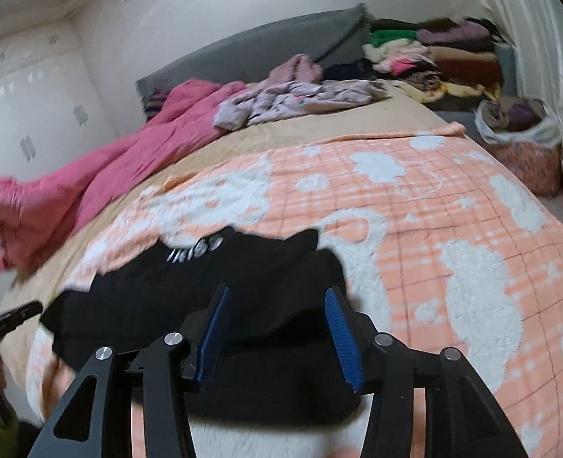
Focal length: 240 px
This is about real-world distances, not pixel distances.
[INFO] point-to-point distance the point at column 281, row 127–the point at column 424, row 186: 0.578 metres
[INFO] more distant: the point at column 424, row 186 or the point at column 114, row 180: The point at column 114, row 180
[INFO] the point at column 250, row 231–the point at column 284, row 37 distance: 1.872 metres
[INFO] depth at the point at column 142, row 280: 0.320 metres
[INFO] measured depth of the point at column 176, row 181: 0.616 metres
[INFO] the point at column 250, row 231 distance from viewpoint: 0.361 metres
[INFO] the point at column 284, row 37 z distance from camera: 1.477 metres
